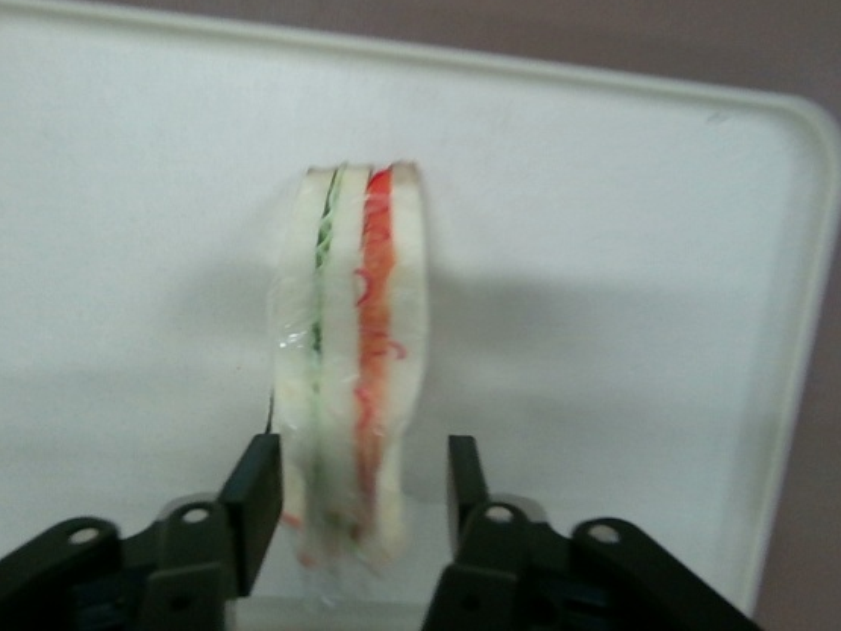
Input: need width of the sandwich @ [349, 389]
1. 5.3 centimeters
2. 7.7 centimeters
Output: 1. 5.3 centimeters
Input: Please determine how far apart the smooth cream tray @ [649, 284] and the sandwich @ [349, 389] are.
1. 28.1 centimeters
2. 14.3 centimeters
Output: 2. 14.3 centimeters
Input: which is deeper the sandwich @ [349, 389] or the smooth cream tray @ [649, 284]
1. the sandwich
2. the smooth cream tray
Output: 2. the smooth cream tray
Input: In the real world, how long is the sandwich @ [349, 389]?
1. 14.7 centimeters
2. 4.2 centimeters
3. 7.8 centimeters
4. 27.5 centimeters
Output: 1. 14.7 centimeters
